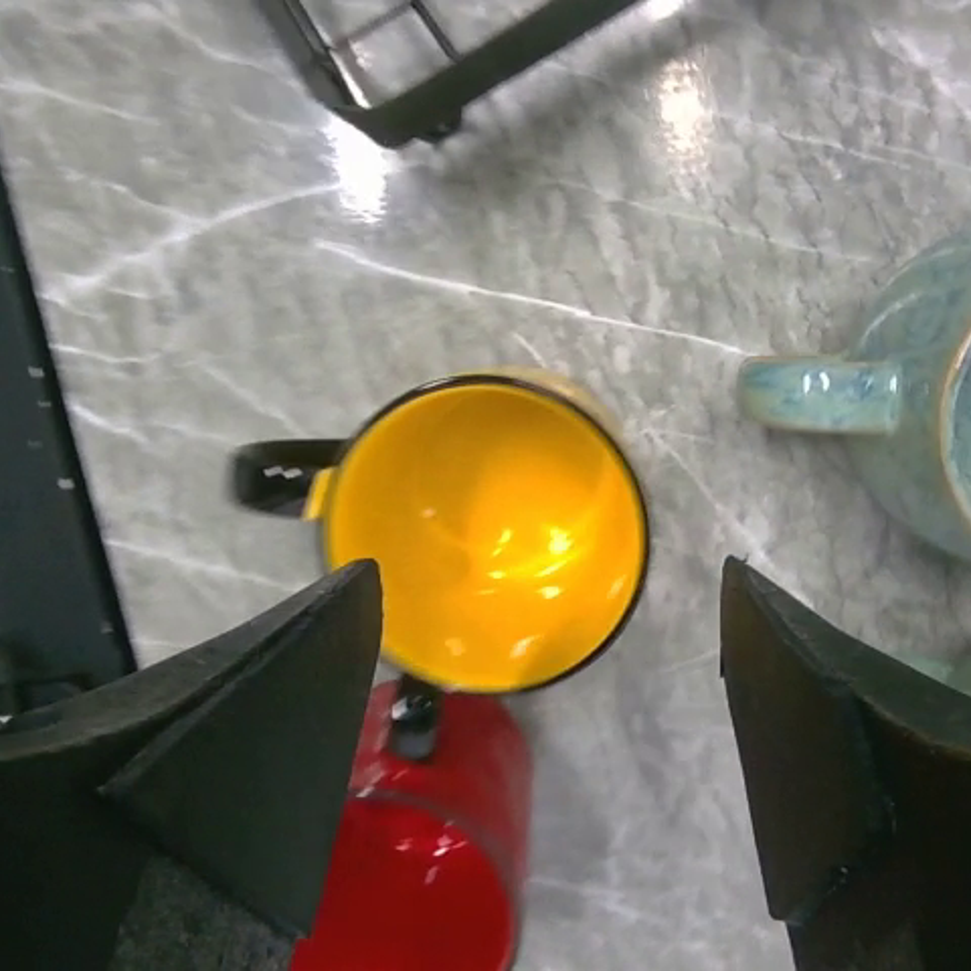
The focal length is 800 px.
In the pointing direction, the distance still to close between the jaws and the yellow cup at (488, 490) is 0.102 m.
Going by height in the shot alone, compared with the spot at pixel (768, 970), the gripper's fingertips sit higher.
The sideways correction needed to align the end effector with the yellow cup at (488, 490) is 0.026 m left.
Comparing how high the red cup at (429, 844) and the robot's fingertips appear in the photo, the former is lower.
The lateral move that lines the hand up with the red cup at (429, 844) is 0.040 m left.
